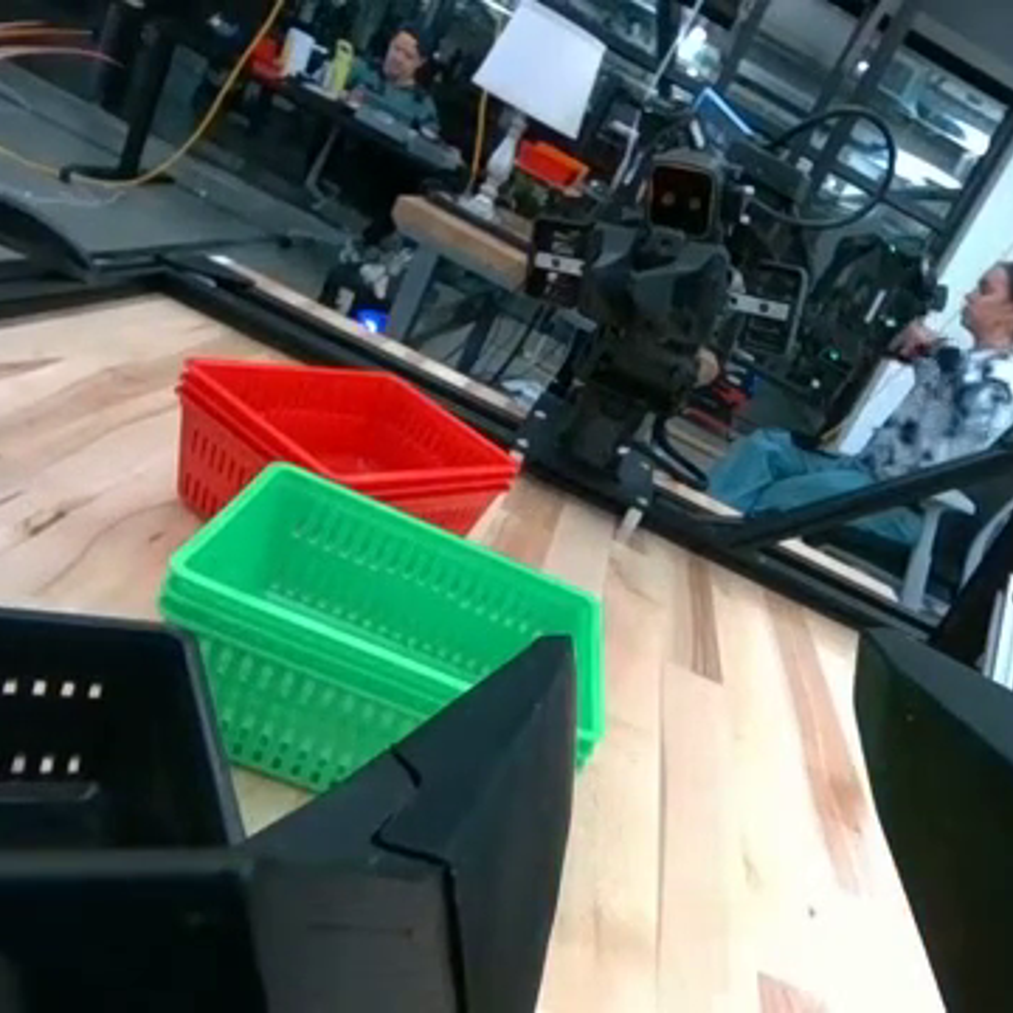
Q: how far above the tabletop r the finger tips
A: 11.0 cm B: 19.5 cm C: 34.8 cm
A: B
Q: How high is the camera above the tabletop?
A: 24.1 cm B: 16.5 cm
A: A
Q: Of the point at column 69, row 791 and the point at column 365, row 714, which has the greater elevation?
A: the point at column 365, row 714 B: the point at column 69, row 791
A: A
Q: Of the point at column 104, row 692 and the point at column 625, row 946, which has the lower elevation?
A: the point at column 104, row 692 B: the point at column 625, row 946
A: B
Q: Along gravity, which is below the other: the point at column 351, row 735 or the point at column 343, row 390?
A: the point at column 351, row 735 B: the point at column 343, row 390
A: A
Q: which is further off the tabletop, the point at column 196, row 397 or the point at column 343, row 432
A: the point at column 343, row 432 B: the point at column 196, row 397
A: B
